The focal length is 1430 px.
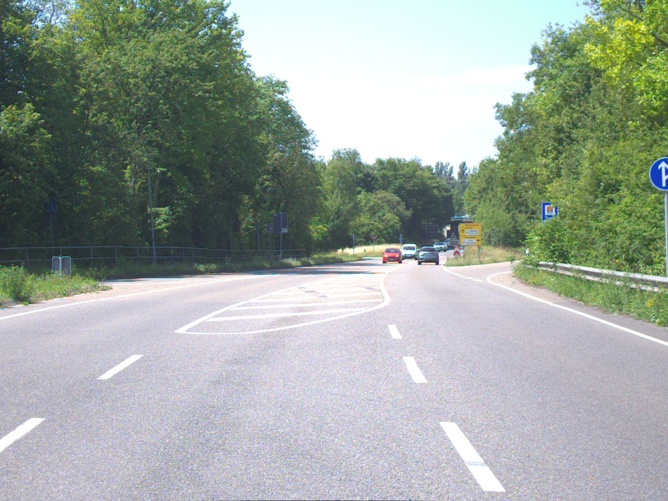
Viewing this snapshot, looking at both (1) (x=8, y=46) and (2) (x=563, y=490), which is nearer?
(2) (x=563, y=490)

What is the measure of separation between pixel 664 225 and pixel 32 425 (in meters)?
24.0

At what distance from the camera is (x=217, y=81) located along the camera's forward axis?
68641mm

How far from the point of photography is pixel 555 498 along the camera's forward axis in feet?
26.7

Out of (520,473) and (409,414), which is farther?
(409,414)

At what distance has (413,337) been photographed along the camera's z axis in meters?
20.4

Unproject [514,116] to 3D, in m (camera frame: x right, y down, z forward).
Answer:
(8.42, -6.22, 67.10)

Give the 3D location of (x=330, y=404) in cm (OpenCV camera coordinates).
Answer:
(-3, 133, 1243)

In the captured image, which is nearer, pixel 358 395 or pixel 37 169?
pixel 358 395

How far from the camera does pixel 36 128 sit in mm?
56307

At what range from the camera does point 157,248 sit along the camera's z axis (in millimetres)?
72095

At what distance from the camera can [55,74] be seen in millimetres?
59653

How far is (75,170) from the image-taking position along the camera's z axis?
62.5 m

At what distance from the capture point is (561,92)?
193ft

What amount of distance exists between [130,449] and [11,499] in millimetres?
1735

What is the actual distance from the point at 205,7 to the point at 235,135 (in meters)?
7.80

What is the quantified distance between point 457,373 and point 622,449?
17.3 feet

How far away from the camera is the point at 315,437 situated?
10.4 metres

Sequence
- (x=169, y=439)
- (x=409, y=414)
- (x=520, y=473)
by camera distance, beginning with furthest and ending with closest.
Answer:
(x=409, y=414) > (x=169, y=439) > (x=520, y=473)

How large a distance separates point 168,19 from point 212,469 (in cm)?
6278

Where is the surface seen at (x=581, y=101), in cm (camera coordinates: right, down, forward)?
(1012, -607, 5862)

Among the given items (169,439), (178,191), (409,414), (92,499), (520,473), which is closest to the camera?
(92,499)

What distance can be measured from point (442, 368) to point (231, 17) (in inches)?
2373
